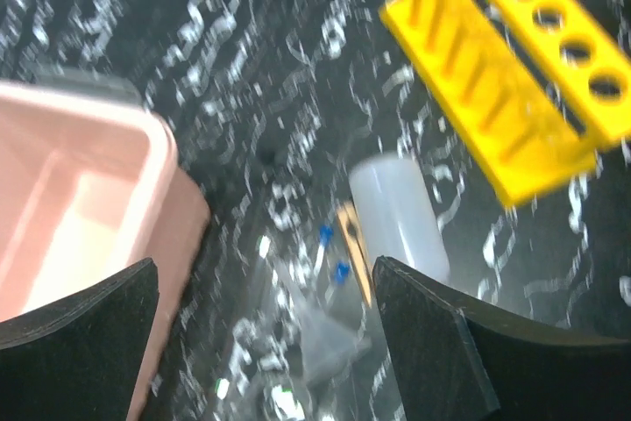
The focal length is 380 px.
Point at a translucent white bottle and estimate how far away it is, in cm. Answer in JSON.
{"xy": [400, 215], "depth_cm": 29.0}
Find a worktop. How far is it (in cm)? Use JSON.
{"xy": [250, 53], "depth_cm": 42.2}
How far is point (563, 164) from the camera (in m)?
0.312
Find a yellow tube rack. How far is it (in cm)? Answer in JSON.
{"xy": [513, 97], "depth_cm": 32.8}
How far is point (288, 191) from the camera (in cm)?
37.2
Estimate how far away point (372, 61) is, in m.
0.387
